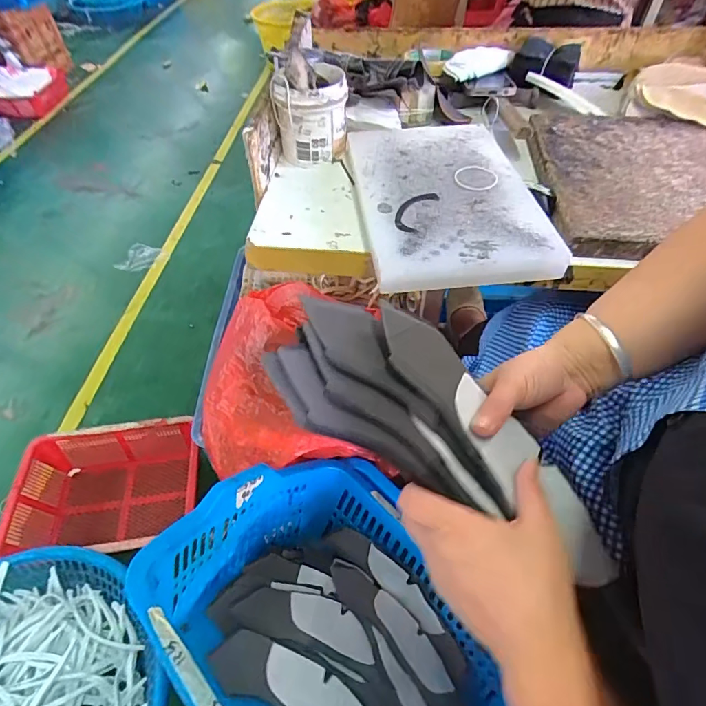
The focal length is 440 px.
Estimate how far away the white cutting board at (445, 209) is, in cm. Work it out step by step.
Edges: (368, 249), (569, 249)
Actual span ≈ 24.2 cm
Apparent span = 569 − 368 = 201 px
Depth = focal length × actual span / apparent span = 440 × 24.2 / 201 = 53.0 cm
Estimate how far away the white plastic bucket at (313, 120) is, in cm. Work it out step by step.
Edges: (315, 62), (314, 164)
Actual span ≈ 13.7 cm
Apparent span = √((315 − 314)² + (164 − 62)²) = 102 px
Depth = focal length × actual span / apparent span = 440 × 13.7 / 102 = 59.1 cm
